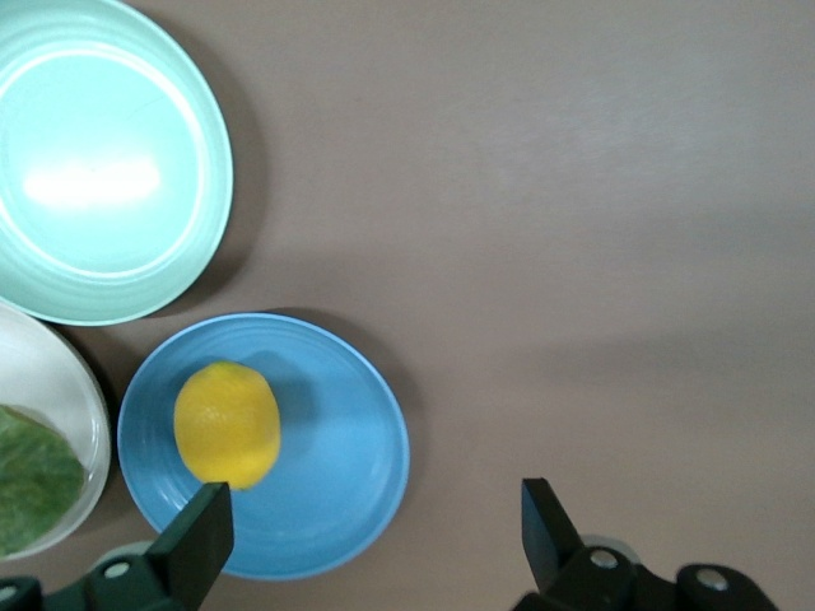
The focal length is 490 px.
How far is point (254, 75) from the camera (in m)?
0.301
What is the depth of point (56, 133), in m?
0.303
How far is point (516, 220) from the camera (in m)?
0.320
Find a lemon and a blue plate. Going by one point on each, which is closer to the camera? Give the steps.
Lemon: at (227, 414), depth ≈ 28.5 cm
Blue plate: at (333, 490), depth ≈ 35.1 cm
Depths: 28.5 < 35.1
Closer: lemon
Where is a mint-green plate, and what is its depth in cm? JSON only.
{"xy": [117, 158], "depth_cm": 30.6}
